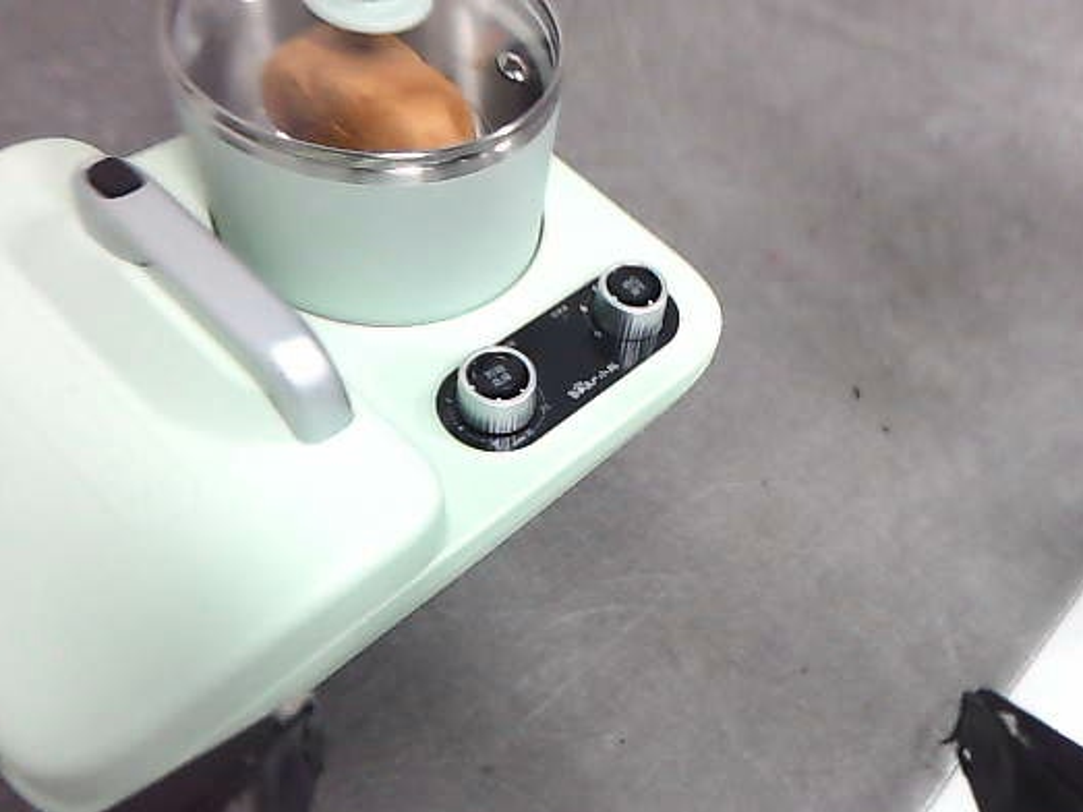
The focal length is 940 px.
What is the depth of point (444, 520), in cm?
35.4
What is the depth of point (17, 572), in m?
0.304
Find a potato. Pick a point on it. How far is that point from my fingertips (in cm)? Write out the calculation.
Where the fingertips would meet: pixel (650, 724), depth ~ 12.3 cm
Potato: pixel (369, 94), depth ~ 37.6 cm
Forward = object depth - fingertip depth = 37.6 - 12.3 = 25.3 cm
Right of the fingertips ~ -11.0 cm
Down from the fingertips ~ -19.0 cm
Distance = sqrt(forward**2 + right**2 + down**2) = sqrt(25.3**2 + (-11.0)**2 + (-19.0)**2) = 33.5 cm
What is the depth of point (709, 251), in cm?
56.0
